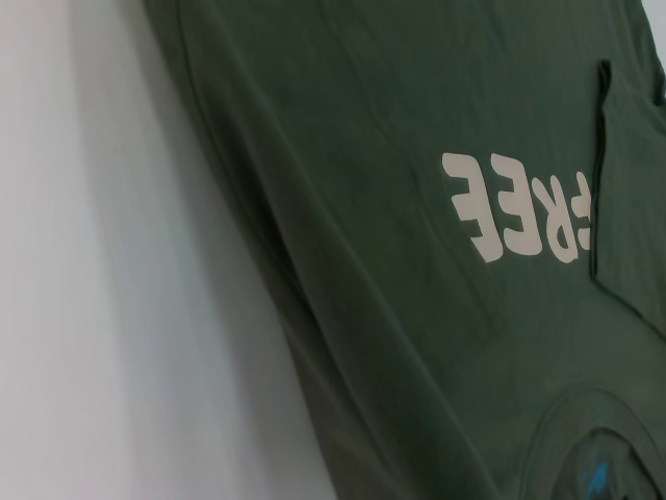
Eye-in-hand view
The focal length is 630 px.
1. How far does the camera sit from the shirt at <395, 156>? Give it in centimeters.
27.2 cm from the camera.
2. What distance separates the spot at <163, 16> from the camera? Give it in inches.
It's about 8.1 in away.
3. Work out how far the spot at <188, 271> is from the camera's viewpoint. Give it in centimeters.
Close to 19.4 cm.
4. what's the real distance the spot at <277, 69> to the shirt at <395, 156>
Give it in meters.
They're about 0.066 m apart.
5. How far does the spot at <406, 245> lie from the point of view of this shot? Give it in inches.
10.3 in.
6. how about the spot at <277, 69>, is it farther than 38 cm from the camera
no
